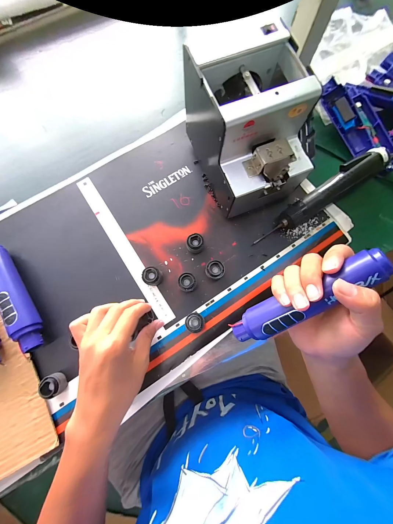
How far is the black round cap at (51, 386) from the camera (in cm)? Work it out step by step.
Opposite edges: (38, 393), (66, 378)
True size parallel to the image plane ≈ 4.4 cm
Size in pixels = √((66 - 38)² + (393 - 378)²) = 32 px
Focal length ≈ 210 px
Depth = focal length · true size / size in pixels = 210 · 4.4 / 32 = 28.9 cm
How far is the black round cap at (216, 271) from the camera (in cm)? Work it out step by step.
Opposite edges: (205, 270), (225, 270)
True size parallel to the image plane ≈ 3.2 cm
Size in pixels = 225 - 205 = 20 px
Depth = focal length · true size / size in pixels = 210 · 3.2 / 20 = 33.6 cm
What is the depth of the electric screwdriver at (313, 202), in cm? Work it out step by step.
Opposite edges: (253, 242), (388, 151)
True size parallel to the image plane ≈ 26.9 cm
Size in pixels = √((388 - 253)² + (242 - 151)²) = 163 px
Depth = focal length · true size / size in pixels = 210 · 26.9 / 163 = 34.7 cm
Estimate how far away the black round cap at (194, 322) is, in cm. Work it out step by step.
Opposite edges: (194, 312), (194, 333)
True size parallel to the image plane ≈ 3.2 cm
Size in pixels = 333 - 312 = 21 px
Depth = focal length · true size / size in pixels = 210 · 3.2 / 21 = 32.0 cm
